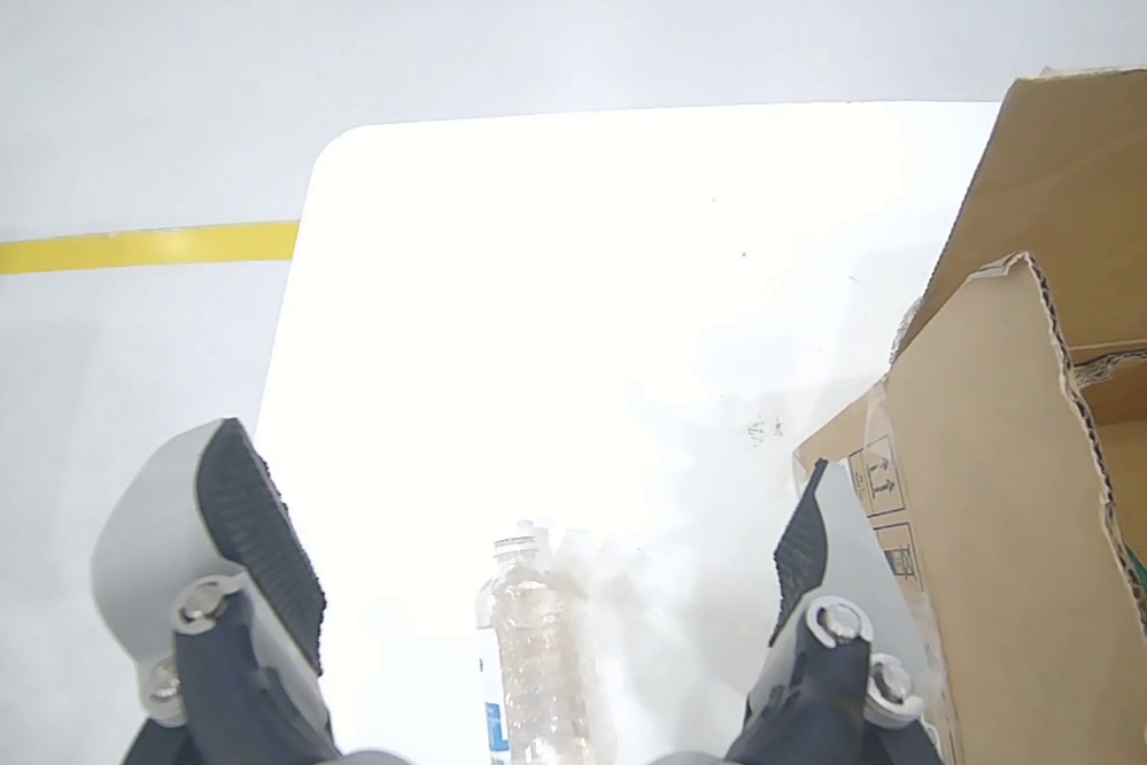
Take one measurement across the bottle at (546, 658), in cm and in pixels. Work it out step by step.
True size ≈ 5.5 cm
Endpoints: (500, 664), (580, 654)
Apparent size = sqrt((580 - 500)^2 + (664 - 654)^2) = 81 px
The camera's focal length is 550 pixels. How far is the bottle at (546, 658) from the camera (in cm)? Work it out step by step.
Depth = focal length * true size / apparent size = 550 * 5.5 / 81 = 37.3 cm
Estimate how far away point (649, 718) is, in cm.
36.3
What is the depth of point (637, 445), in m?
0.404
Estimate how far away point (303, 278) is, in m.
0.486
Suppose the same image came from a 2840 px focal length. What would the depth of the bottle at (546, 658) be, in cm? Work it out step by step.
Depth = focal length * true size / apparent size = 2840 * 5.5 / 81 = 192.8 cm
